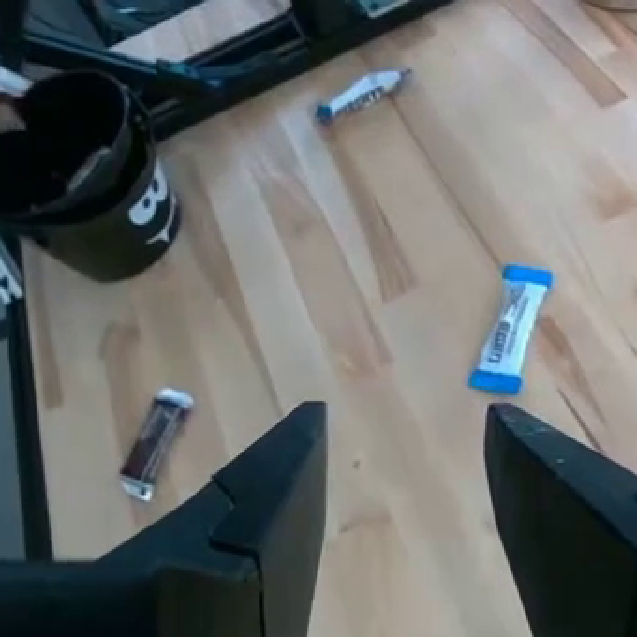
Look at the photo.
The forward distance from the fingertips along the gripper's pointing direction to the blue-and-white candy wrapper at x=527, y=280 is 31.4 centimetres.
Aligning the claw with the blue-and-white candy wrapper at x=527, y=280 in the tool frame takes 10.2 centimetres right and 5.5 centimetres down.
